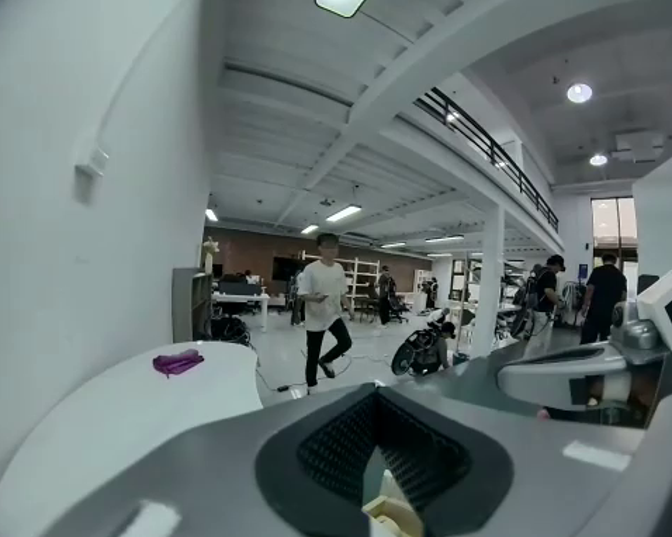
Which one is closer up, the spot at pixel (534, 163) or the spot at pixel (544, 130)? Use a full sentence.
The nearer to the camera, of the spot at pixel (534, 163) and the spot at pixel (544, 130), is the spot at pixel (544, 130).

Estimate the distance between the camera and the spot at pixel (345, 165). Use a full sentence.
The distance between the lens and the spot at pixel (345, 165) is 2.9 m.

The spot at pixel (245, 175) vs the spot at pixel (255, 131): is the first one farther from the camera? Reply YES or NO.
YES

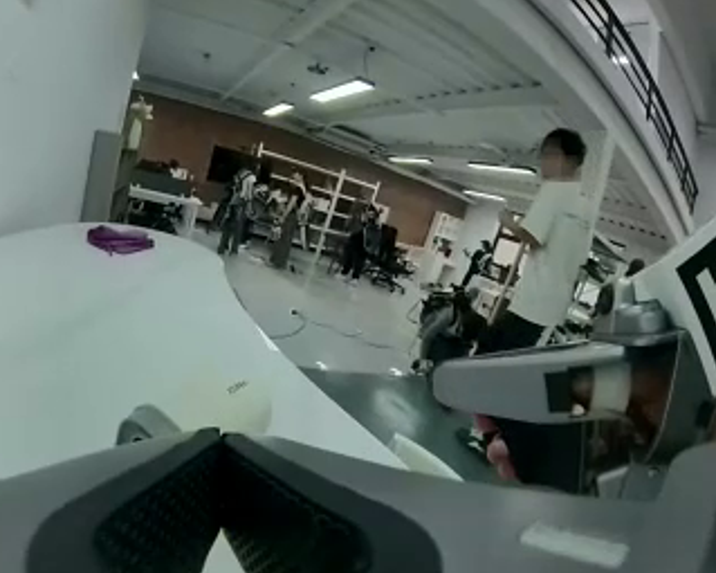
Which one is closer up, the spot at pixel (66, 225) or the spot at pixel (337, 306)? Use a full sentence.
The nearer to the camera, of the spot at pixel (66, 225) and the spot at pixel (337, 306), is the spot at pixel (66, 225).

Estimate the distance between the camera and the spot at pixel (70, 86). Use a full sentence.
The distance between the lens and the spot at pixel (70, 86) is 0.6 m.

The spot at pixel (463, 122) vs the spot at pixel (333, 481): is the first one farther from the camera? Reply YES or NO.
YES

